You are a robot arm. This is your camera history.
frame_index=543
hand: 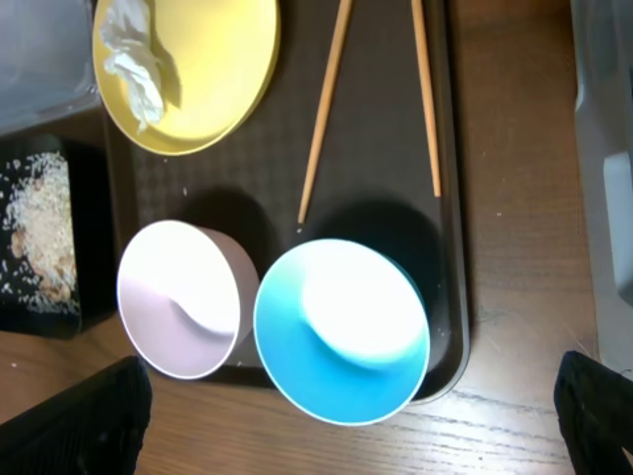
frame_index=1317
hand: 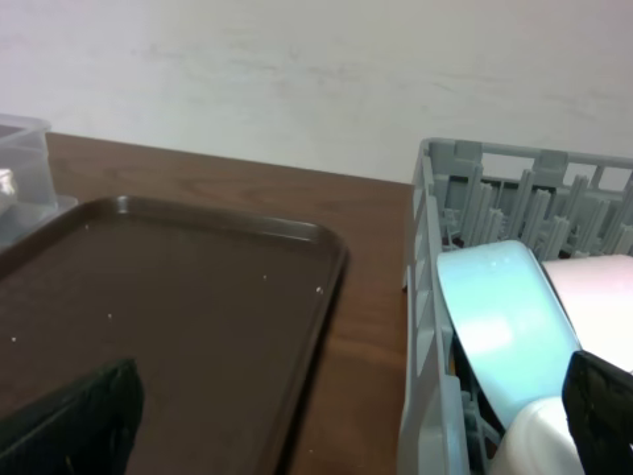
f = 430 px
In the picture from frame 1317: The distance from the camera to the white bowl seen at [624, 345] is 18.9 cm.
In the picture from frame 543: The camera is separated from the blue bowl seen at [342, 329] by 31.3 cm.
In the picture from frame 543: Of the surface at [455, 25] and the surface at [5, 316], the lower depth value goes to the surface at [455, 25].
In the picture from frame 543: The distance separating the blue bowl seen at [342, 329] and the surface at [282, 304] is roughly 4.8 cm.
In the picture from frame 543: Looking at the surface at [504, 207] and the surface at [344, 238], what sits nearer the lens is the surface at [504, 207].
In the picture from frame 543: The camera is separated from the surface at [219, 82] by 34.2 cm.
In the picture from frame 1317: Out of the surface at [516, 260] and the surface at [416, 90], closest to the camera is the surface at [516, 260].
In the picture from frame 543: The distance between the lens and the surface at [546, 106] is 24.6 cm.
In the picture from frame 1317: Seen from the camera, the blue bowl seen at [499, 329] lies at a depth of 19.8 cm.
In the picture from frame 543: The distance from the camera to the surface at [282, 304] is 30.3 cm.
